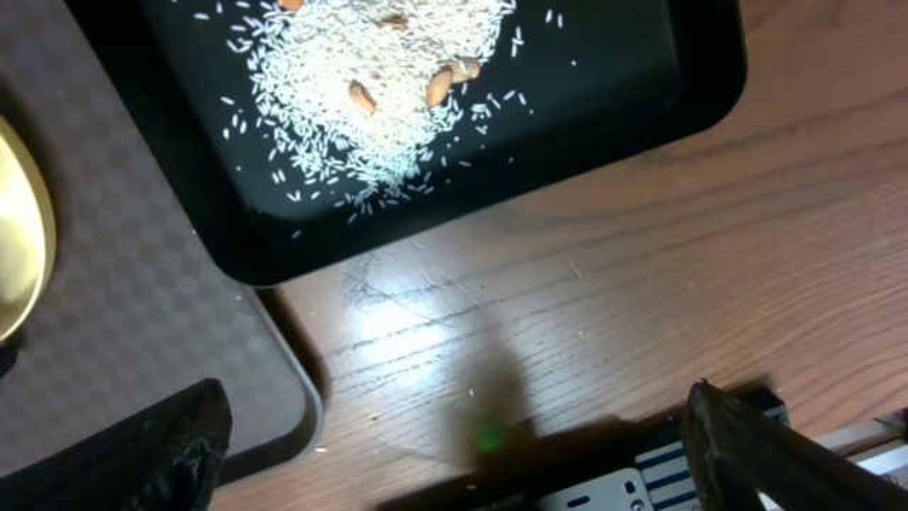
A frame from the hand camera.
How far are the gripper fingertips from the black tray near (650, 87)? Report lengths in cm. Approximately 22.6 cm.
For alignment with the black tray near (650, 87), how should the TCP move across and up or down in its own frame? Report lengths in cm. The gripper should go 10.8 cm right and 5.0 cm up.
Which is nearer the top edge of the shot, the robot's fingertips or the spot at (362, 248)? The spot at (362, 248) is closer to the top edge than the robot's fingertips.
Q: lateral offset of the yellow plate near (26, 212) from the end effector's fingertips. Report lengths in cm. Should be 24.1 cm left.
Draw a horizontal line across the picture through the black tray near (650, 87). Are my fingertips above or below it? In the picture, the fingertips are below the black tray near (650, 87).
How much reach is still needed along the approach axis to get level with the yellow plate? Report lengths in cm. 17.2 cm along the approach axis.
